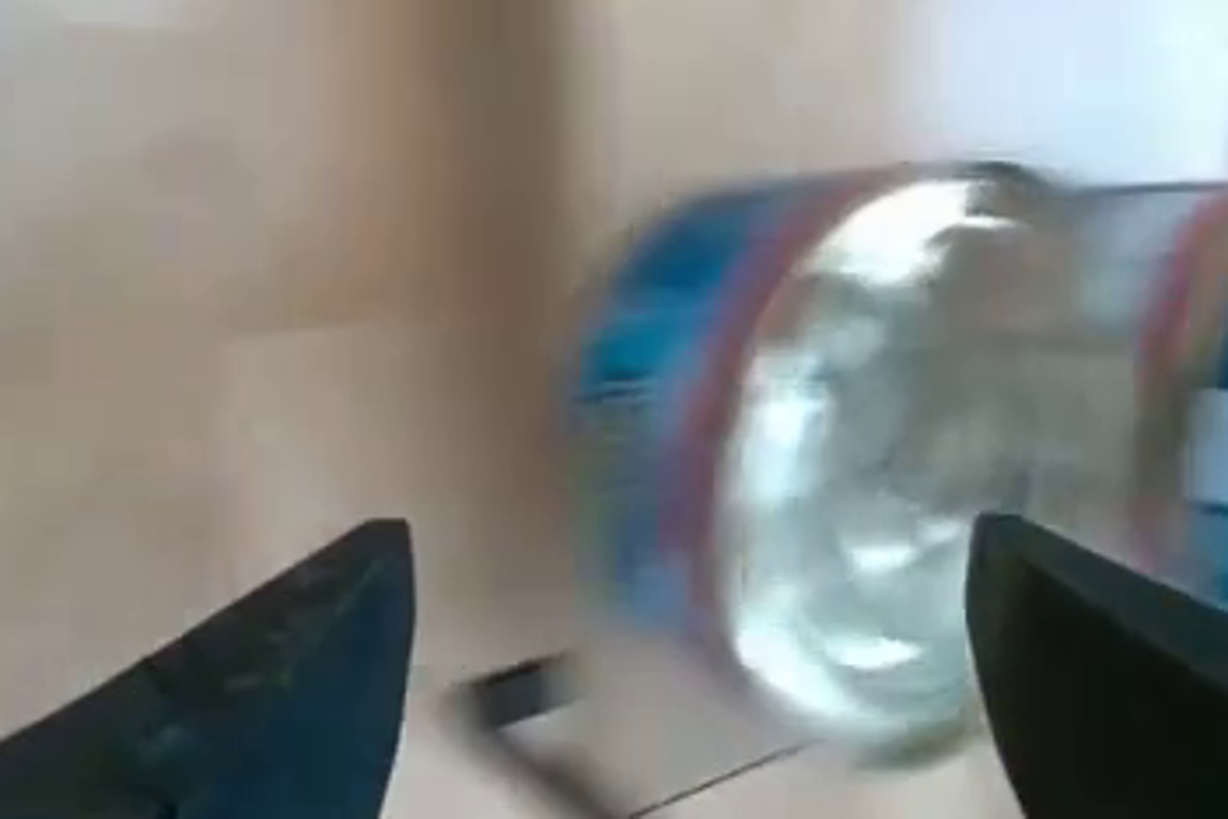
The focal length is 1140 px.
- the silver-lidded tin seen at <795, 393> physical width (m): 0.073
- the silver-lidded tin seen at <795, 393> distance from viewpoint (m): 0.163
